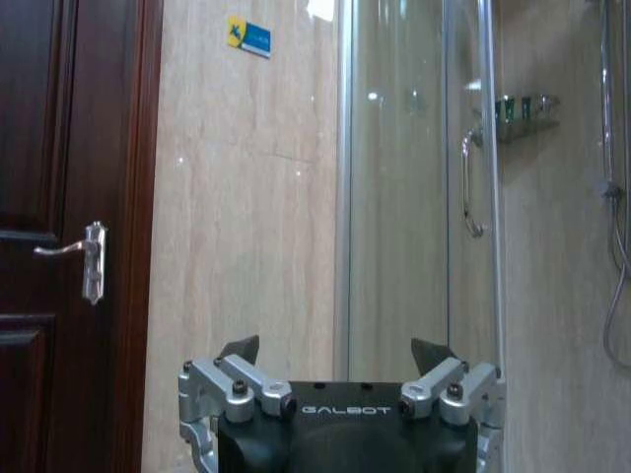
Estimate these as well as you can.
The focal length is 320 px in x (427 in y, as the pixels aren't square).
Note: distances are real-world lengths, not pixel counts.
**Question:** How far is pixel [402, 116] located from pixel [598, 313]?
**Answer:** Looks like 929 millimeters.

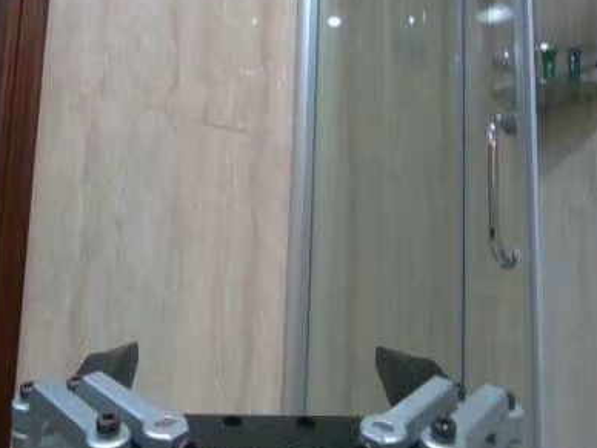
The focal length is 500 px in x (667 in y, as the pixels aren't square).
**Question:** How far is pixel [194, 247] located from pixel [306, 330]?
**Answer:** Looks like 263 millimeters.

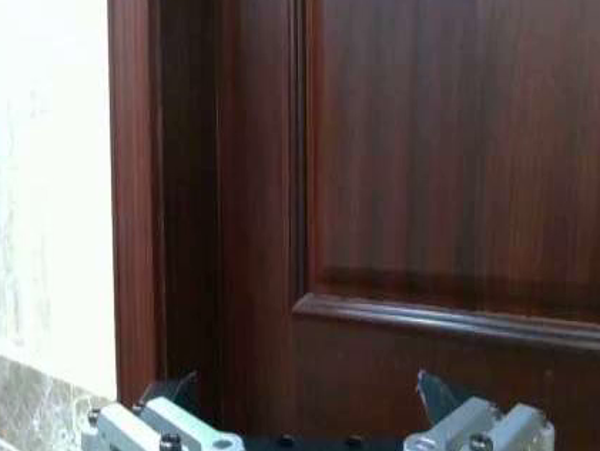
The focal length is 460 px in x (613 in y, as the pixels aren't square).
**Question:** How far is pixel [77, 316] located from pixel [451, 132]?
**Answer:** Looks like 534 millimeters.

